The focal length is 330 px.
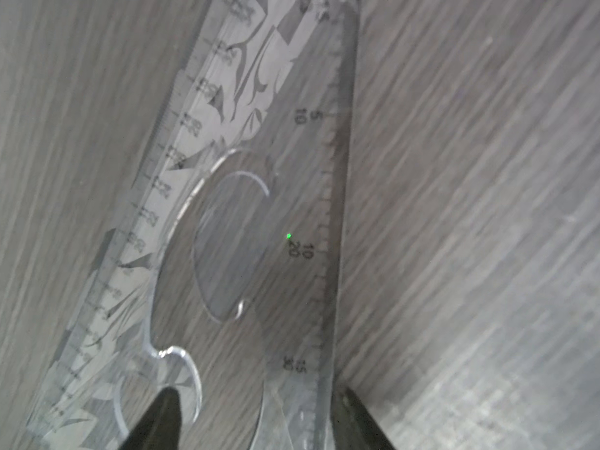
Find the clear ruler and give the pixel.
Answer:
[259,133]

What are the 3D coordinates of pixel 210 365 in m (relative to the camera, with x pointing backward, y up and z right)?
(-0.111, -0.045, -0.031)

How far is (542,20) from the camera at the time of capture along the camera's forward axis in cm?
7.4

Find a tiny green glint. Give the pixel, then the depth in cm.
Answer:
(288, 236), 9.5 cm

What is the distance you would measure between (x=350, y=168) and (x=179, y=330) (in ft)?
0.25

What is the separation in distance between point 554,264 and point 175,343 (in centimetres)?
11.1

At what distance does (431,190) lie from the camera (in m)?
0.09

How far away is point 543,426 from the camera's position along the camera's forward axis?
9.2 centimetres

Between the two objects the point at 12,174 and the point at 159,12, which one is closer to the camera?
the point at 159,12

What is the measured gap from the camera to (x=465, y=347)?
92 millimetres

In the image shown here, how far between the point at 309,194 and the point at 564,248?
0.198 ft

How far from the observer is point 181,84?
93mm

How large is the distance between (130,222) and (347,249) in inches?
2.83

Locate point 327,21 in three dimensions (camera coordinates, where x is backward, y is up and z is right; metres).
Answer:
(-0.082, 0.048, 0.006)

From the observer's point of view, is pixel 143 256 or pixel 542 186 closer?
pixel 542 186

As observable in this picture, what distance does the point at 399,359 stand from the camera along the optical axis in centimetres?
9.6

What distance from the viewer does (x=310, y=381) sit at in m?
0.10

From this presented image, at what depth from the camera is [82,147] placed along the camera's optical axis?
10.4 cm

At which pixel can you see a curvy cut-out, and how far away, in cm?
[235,251], 10.0 cm
